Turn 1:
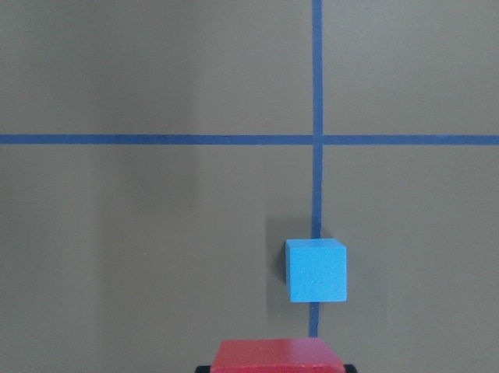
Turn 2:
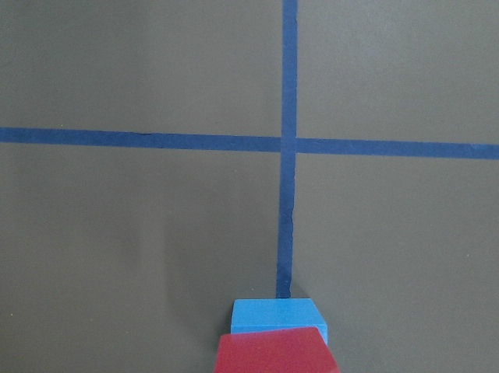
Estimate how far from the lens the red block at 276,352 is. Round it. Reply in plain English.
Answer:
The camera is separated from the red block at 276,352 by 16 cm.
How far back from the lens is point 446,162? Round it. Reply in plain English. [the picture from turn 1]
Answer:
Measured from the camera, point 446,162 is 37 cm away.
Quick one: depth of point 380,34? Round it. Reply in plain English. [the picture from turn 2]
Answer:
The distance between the lens and point 380,34 is 24 cm.
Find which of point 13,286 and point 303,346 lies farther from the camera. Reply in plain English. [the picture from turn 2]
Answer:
Seen from the camera, of point 13,286 and point 303,346 the further one is point 13,286.
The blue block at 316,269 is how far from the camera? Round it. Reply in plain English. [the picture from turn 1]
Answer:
The distance from the camera to the blue block at 316,269 comes out to 33 cm.
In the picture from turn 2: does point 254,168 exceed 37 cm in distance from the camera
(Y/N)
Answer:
N
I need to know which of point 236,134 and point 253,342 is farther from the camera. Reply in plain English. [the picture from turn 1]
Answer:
Comparing point 236,134 with point 253,342, the object at greater depth is point 236,134.
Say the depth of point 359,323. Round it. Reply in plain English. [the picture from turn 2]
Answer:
The distance from the camera to point 359,323 comes out to 24 cm.
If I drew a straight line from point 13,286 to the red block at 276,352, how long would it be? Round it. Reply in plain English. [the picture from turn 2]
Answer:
Going straight from point 13,286 to the red block at 276,352 covers 18 cm.
